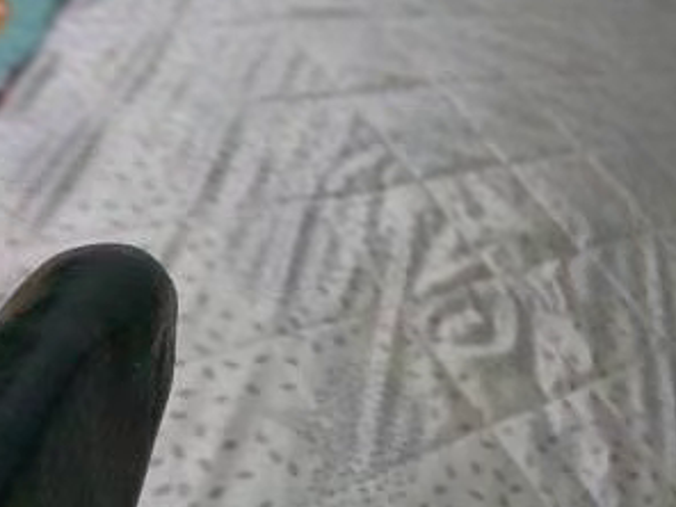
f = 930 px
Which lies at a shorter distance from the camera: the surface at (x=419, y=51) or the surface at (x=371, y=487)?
surface at (x=371, y=487)
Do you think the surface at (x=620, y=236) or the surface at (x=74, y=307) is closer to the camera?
surface at (x=74, y=307)
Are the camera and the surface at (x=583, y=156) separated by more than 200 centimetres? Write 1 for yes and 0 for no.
0
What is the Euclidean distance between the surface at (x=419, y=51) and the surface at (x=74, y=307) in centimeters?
72.3
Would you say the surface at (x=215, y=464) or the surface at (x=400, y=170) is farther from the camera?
surface at (x=400, y=170)
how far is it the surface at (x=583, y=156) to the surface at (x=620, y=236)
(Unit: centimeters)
9.2
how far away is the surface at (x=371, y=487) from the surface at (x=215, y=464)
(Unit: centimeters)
8.0
